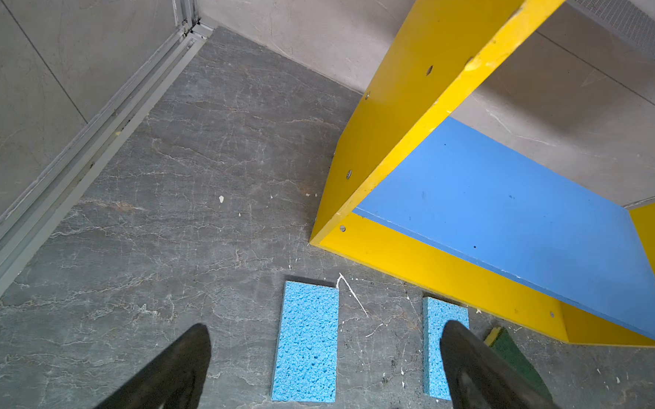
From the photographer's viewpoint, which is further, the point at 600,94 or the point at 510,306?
the point at 600,94

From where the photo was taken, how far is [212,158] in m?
0.378

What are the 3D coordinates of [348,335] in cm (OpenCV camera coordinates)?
(2.9, 16.8, 34.7)

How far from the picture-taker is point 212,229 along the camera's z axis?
1.118ft

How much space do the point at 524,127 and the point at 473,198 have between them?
38.9 cm

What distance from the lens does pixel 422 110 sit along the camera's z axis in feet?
0.493

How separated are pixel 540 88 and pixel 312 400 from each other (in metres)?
0.641

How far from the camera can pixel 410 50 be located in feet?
0.718

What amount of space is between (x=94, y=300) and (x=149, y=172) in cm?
15.5

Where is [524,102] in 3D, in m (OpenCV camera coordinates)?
(0.411, -0.200, 0.514)

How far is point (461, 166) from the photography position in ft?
1.092

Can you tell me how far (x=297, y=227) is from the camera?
380 mm

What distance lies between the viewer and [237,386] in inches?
11.31

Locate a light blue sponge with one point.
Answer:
(305,340)

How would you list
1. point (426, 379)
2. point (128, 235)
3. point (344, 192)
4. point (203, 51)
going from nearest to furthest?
point (344, 192)
point (128, 235)
point (426, 379)
point (203, 51)

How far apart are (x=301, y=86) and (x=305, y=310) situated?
390mm

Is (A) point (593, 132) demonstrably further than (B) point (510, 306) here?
Yes

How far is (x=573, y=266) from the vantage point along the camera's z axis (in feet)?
1.078
